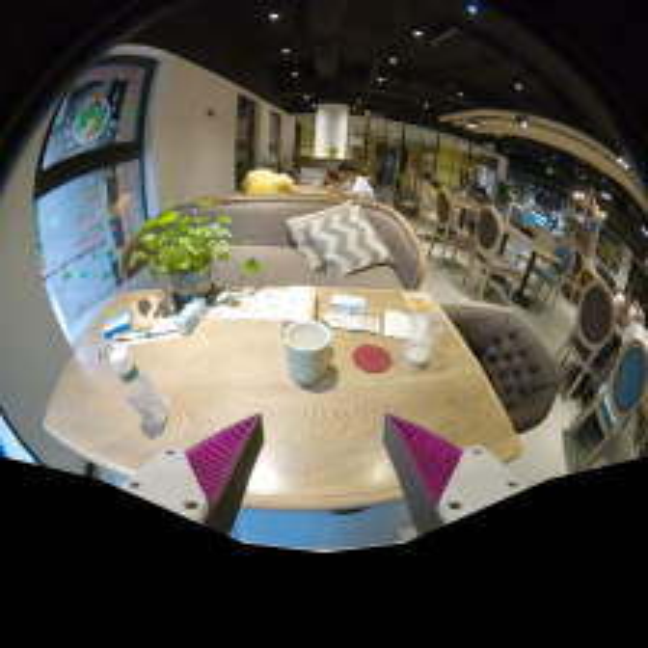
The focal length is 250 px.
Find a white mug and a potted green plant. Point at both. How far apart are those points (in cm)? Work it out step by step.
White mug: pixel (308, 354), depth ~ 43.5 cm
Potted green plant: pixel (183, 250), depth ~ 56.0 cm
Difference across the image ~ 41.3 cm
Depth difference = 56.0 - 43.5 = 12.5 cm
Total distance = sqrt(difference across the image**2 + depth difference**2) = sqrt(41.3**2 + 12.5**2) = 43.2 cm
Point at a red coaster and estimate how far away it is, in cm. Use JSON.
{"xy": [371, 360], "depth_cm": 55.6}
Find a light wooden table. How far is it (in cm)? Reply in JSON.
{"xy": [276, 420], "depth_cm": 41.9}
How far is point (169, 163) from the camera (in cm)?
145.7
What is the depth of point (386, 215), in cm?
147.1
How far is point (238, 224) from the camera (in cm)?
148.8
